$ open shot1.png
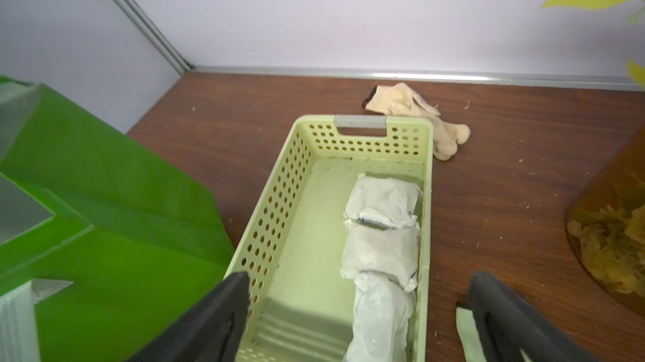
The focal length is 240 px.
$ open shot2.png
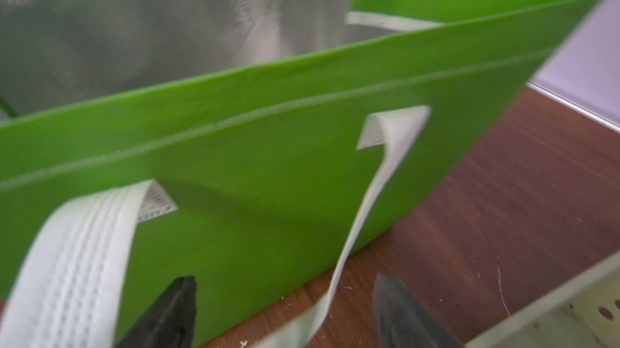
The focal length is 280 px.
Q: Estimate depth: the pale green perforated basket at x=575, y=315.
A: 21.1 centimetres.
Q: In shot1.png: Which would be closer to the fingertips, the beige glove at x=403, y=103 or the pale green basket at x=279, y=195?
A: The pale green basket.
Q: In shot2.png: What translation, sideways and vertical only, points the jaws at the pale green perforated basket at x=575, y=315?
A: Right 22.9 centimetres; down 12.2 centimetres.
